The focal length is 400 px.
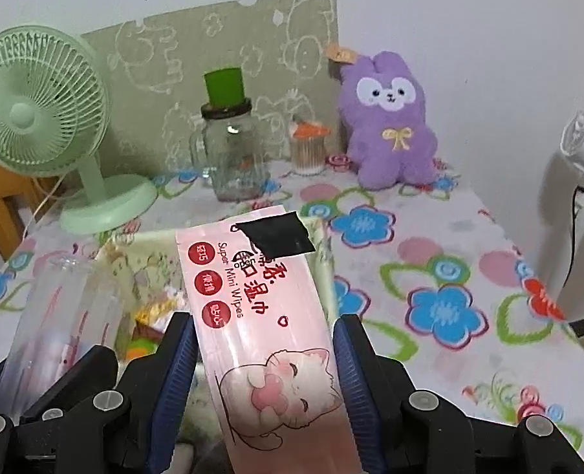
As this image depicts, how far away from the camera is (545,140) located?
0.680 meters

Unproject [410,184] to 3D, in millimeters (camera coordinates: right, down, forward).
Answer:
(173, -75, 559)

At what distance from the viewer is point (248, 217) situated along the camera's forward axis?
0.133 m

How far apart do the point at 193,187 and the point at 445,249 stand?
39.8 cm

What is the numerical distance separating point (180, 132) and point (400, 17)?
422mm

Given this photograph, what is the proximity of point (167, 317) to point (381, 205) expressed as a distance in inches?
13.01

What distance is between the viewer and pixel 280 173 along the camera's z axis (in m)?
0.631

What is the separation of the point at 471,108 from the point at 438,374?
531 mm

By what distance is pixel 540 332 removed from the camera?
12.24 inches

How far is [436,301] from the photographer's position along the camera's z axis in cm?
36.6

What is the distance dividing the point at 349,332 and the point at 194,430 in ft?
0.645

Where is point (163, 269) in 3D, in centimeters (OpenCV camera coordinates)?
(-11.6, 3.0, 34.8)

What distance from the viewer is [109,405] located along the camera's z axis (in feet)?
0.238

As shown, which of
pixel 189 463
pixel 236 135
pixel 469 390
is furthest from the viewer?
pixel 236 135

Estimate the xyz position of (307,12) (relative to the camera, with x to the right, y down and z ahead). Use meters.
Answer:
(0.029, -0.350, 0.554)

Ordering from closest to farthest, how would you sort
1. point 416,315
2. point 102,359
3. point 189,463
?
1. point 102,359
2. point 189,463
3. point 416,315

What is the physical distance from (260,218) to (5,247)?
2.847 ft

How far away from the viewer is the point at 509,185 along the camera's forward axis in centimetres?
73.5

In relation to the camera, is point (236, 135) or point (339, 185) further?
point (339, 185)

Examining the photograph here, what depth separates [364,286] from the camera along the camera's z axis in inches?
15.56

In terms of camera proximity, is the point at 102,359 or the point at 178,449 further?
the point at 178,449

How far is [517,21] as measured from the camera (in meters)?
0.551

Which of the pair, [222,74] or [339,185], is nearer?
[222,74]
